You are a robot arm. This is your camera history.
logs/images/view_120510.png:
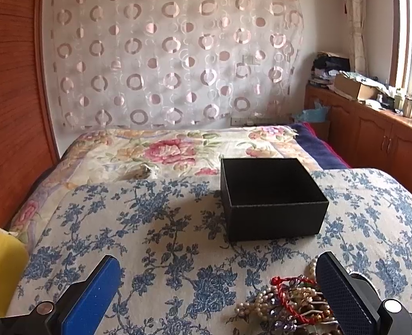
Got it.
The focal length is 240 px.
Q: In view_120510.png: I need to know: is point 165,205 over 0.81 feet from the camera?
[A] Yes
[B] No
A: A
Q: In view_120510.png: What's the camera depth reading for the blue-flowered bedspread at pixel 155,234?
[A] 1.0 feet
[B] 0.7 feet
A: A
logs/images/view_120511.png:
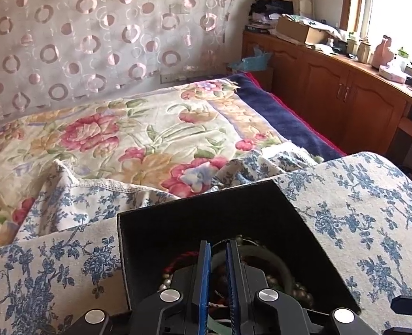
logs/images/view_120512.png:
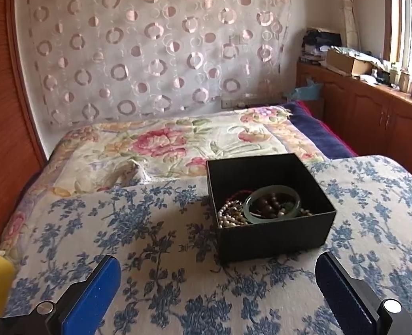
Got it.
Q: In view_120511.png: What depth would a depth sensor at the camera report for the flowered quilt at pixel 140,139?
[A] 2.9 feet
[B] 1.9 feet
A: A
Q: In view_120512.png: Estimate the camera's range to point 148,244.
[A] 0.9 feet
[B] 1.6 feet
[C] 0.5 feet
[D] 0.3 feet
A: A
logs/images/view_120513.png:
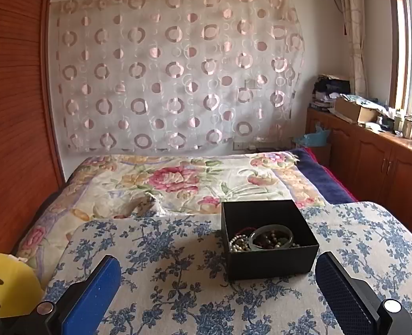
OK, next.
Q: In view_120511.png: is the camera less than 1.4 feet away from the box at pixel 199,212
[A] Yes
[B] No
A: A
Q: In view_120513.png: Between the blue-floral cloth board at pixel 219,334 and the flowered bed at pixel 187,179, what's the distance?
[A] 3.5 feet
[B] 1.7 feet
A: A
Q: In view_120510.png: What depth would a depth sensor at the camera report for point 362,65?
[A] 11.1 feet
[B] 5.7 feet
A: B
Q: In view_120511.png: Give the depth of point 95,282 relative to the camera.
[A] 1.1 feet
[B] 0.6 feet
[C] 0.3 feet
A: B
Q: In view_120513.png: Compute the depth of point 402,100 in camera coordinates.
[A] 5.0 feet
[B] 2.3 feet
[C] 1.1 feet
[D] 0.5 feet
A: A
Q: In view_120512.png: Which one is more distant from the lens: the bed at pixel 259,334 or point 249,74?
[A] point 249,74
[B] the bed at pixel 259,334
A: A
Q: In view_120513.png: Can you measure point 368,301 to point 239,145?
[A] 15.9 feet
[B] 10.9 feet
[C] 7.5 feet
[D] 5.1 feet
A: C
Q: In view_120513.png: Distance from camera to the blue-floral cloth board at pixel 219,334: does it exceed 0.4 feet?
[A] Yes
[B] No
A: A
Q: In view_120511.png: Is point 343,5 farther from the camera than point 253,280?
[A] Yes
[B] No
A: A
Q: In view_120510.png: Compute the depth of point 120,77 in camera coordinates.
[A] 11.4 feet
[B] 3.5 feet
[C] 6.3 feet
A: C
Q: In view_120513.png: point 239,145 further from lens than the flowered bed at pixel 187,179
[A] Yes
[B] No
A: A
